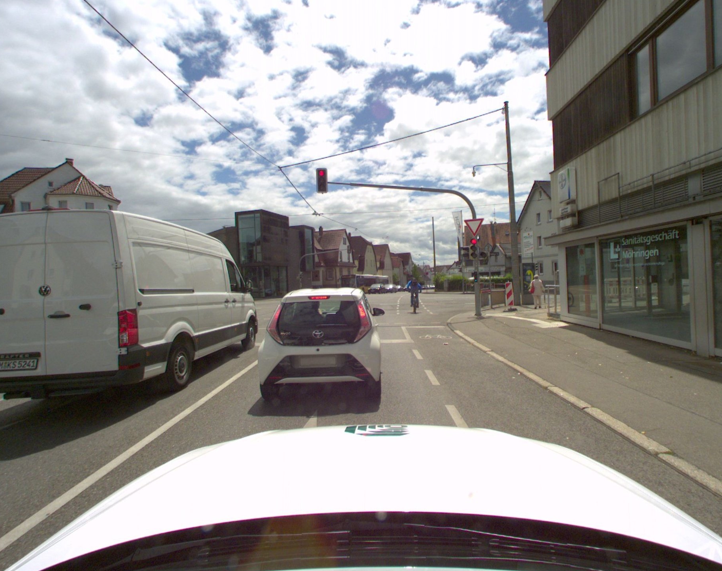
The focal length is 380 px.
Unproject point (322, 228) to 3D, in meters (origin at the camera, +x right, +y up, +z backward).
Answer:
(-6.62, 9.67, -66.43)

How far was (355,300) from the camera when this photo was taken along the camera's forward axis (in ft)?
17.1

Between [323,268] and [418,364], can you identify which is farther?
[323,268]

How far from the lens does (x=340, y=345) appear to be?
4917 millimetres

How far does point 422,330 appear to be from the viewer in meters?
11.9

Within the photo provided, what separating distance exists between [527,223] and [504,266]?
313 inches

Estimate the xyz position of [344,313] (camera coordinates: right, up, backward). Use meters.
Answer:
(-0.22, -0.37, -5.09)

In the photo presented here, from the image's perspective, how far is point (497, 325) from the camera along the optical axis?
11837 mm

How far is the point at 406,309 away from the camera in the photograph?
21625 millimetres

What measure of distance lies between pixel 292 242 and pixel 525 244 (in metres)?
29.9

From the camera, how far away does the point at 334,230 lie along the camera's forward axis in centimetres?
6628

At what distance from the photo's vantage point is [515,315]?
14489mm

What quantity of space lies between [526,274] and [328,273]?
139ft

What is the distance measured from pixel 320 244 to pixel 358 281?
13948 millimetres

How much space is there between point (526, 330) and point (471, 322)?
10.1 feet

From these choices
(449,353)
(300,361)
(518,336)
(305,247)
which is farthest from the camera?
(305,247)

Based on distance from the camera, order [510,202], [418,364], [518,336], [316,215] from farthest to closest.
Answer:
[316,215] > [510,202] > [518,336] > [418,364]

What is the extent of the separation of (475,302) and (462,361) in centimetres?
2073

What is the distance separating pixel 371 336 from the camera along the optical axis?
5059mm

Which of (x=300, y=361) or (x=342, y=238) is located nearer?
(x=300, y=361)

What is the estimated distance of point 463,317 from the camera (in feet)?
49.9

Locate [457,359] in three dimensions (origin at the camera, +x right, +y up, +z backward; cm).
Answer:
(194, -147, -766)

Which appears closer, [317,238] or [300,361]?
[300,361]
